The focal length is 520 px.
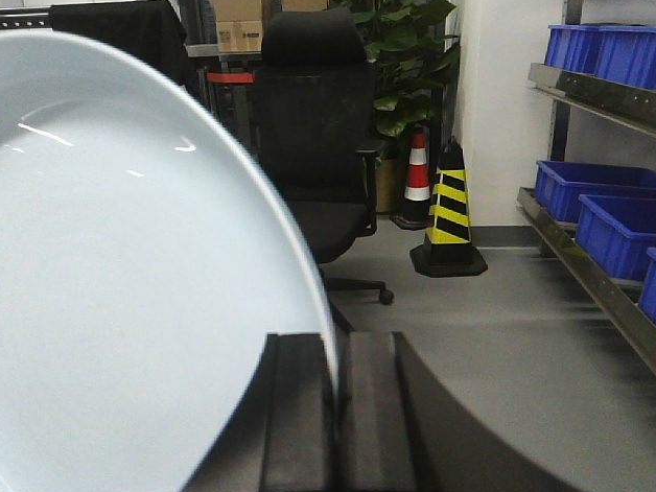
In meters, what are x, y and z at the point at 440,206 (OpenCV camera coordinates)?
(0.503, -0.180, 2.326)

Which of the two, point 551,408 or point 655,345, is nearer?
point 655,345

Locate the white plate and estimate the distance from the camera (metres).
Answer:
(133, 278), 0.156 metres

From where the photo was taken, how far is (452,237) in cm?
235.8

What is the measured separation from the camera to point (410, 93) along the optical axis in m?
2.793

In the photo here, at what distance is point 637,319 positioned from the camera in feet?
4.458

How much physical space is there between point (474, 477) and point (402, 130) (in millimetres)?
2657

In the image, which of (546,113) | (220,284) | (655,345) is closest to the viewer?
(220,284)

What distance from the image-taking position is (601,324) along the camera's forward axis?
196.4cm

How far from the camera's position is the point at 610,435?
146.8 cm

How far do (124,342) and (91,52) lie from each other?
0.083 meters

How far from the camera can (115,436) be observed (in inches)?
6.12

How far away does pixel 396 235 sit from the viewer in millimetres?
2860

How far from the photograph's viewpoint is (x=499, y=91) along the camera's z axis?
2335mm

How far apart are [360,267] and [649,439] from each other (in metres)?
1.344

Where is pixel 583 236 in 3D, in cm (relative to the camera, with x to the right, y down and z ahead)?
(85.3, -3.2, 174.6)

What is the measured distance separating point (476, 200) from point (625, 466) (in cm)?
141.2

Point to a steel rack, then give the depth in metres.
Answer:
(596, 282), 1.587 metres

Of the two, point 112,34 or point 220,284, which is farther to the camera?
point 112,34
